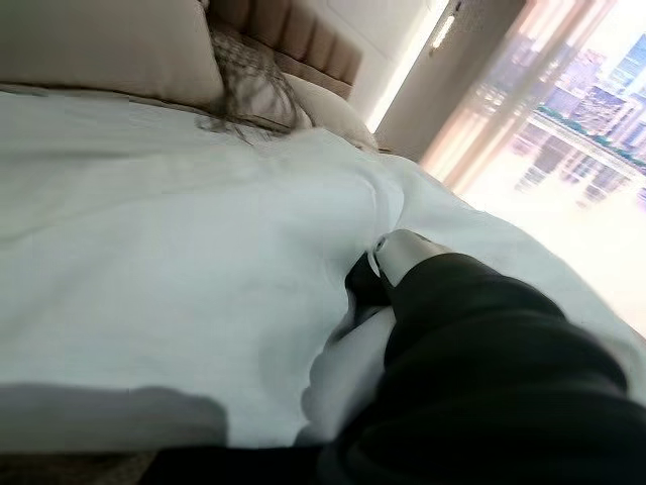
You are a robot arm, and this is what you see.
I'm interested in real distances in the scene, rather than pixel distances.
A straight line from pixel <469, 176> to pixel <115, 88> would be 2.4 m long.
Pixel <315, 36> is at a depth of 1.4 m.
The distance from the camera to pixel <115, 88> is 0.7 m.
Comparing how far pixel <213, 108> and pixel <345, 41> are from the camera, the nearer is pixel <213, 108>.
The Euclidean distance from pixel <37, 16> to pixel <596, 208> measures 2.8 m.
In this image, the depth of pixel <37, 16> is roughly 0.5 m.
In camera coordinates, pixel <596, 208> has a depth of 2.1 m.
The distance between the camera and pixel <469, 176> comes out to 2.4 m.
